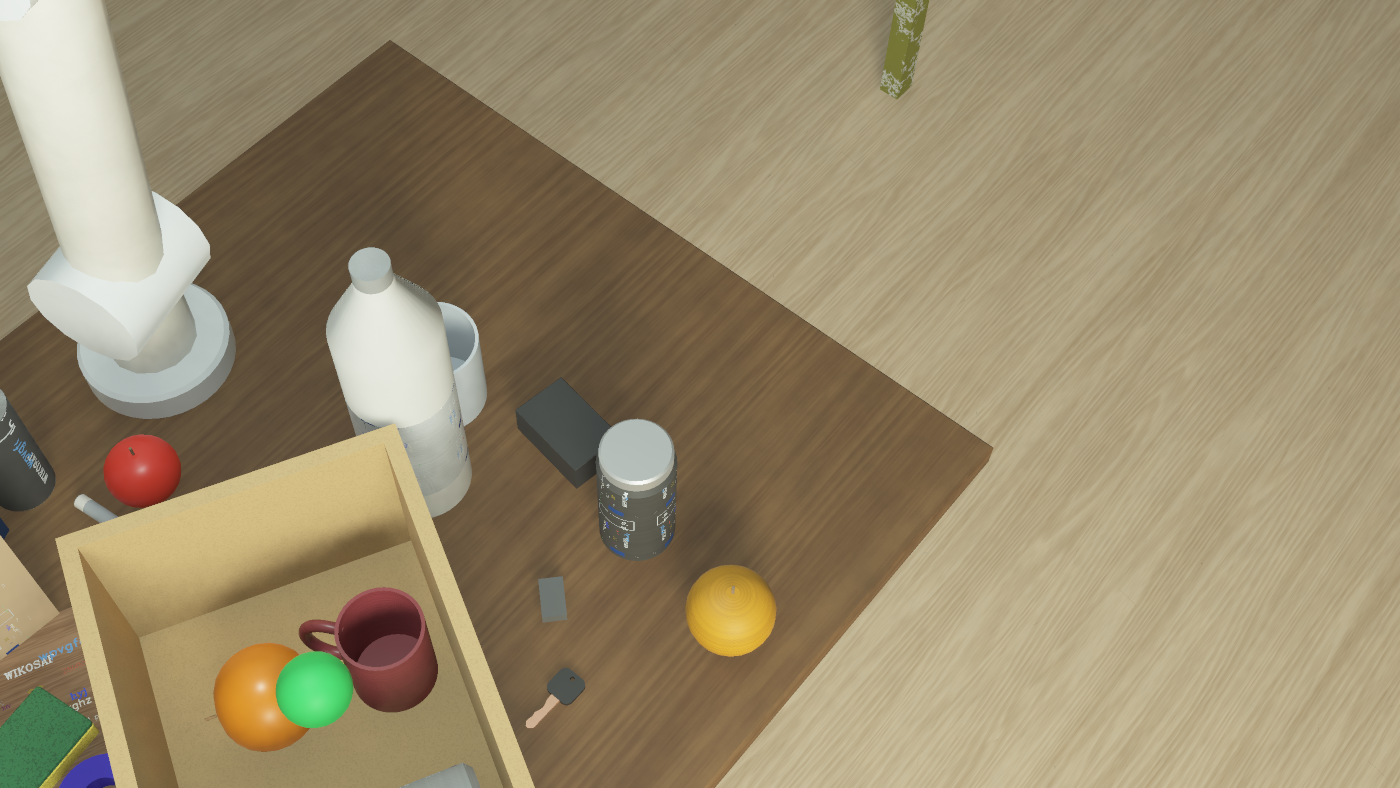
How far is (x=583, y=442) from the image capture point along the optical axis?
1.384m

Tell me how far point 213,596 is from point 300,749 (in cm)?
14.8

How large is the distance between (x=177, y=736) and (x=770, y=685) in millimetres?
477

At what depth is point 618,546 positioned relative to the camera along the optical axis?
134.2cm

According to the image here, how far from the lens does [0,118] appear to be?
256.0cm

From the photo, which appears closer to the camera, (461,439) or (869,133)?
(461,439)

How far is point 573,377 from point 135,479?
0.388 m

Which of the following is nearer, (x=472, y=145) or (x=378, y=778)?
(x=378, y=778)

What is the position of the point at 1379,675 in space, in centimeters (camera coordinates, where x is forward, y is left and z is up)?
(212.1, -90.6, -37.5)

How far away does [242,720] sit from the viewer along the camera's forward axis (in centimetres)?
120.3

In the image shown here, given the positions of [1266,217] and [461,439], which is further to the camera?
[1266,217]

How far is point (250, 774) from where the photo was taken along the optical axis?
125.2 centimetres

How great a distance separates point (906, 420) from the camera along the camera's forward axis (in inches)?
56.90

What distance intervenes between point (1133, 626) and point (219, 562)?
1.322 meters

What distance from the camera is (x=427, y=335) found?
118.6cm

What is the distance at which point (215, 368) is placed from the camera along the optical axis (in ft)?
4.650

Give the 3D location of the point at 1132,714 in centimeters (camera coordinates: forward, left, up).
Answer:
(208.2, -56.6, -41.9)

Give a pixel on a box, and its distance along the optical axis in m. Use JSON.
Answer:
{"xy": [563, 430], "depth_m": 1.390}

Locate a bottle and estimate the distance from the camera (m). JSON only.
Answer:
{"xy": [401, 374], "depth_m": 1.185}
